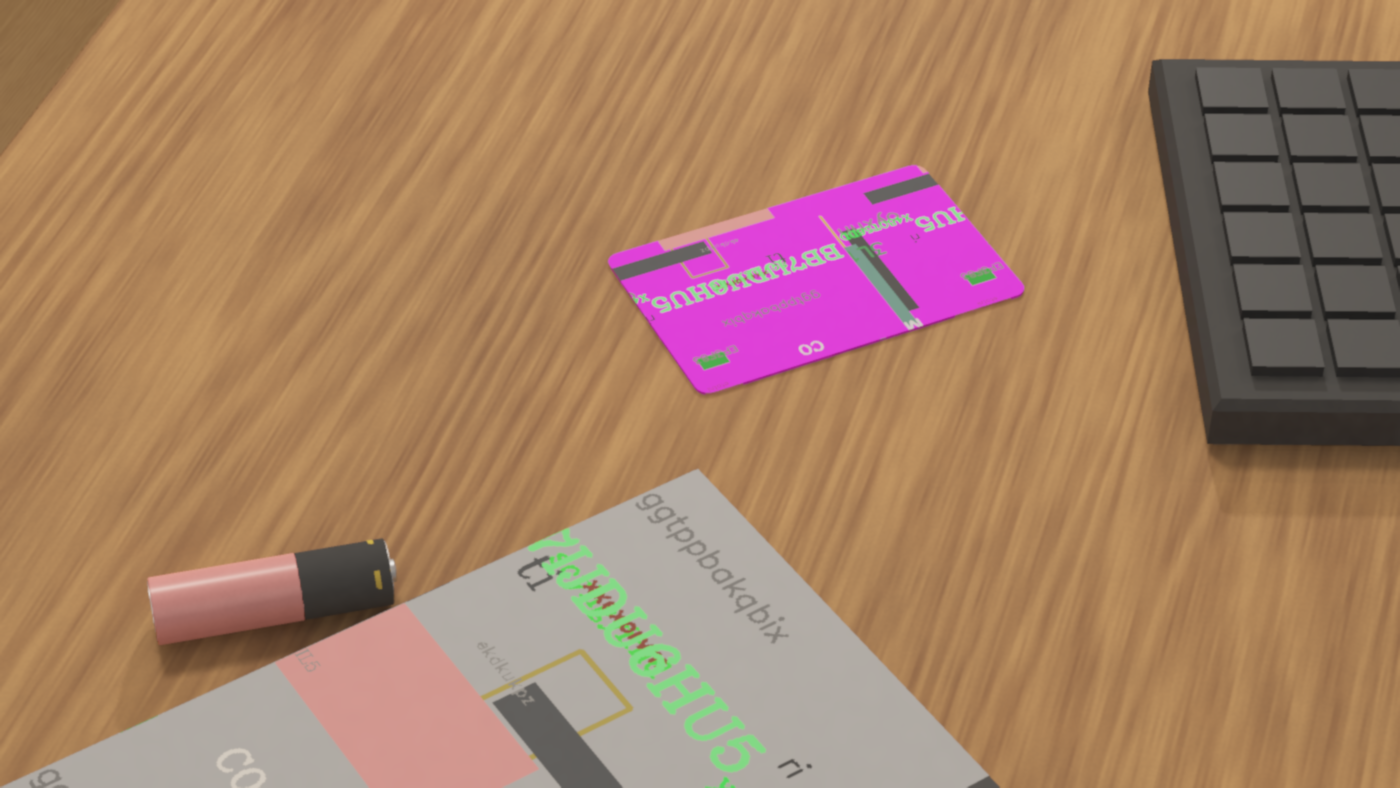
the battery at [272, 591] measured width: 14mm
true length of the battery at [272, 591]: 50mm
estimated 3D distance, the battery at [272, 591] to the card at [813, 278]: 163mm
